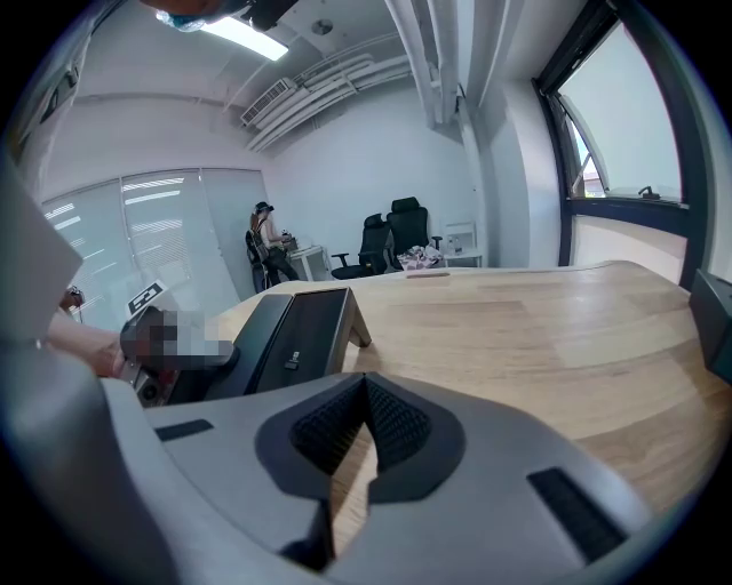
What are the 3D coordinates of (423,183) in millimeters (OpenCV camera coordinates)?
(730, -1330, 1935)

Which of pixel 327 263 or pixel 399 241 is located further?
pixel 327 263

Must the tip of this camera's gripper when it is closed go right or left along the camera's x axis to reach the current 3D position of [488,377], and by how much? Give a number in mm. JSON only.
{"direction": "right", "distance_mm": 131}

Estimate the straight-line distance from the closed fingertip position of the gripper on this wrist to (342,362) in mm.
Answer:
33

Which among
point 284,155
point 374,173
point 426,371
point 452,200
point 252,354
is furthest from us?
point 284,155

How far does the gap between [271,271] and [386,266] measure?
1564mm

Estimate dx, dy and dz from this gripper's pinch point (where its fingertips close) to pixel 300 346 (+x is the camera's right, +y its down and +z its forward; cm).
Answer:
(-4.8, -0.4, 3.1)

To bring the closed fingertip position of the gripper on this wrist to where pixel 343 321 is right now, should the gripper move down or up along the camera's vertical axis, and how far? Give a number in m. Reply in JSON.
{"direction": "up", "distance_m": 0.024}

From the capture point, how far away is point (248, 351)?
0.141 meters

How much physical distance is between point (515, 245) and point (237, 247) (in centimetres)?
341.3

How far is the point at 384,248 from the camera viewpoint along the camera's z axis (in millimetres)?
2061

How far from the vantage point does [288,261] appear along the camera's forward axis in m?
2.449

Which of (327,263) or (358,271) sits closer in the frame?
(358,271)

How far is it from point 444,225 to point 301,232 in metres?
2.259

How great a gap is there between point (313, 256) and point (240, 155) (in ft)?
7.189

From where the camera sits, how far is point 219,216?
77.88 inches

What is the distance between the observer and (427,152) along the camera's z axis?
1771 millimetres

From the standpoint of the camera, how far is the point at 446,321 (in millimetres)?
249

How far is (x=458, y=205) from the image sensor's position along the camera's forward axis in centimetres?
187.8

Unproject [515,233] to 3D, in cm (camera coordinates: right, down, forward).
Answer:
(124.8, -46.2, 115.2)

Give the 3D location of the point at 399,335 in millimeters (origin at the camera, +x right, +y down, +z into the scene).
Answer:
(50, 68, 246)

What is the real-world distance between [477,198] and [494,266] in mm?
909

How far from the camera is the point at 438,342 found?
0.212 m

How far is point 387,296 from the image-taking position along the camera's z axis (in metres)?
0.383

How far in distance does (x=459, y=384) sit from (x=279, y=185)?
3544 mm

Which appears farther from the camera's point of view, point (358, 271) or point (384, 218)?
point (384, 218)

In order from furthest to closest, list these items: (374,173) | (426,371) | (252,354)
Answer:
(374,173) > (426,371) > (252,354)
